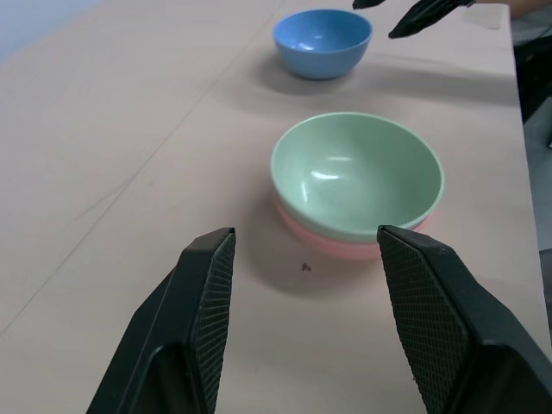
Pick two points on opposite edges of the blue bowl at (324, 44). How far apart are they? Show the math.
True size ≈ 11.7 cm
Opposite edges: (275, 44), (367, 44)
Size in the image = 367 - 275 = 92 px
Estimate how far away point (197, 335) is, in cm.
6.2
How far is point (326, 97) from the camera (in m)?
0.43
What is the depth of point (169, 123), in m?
0.42
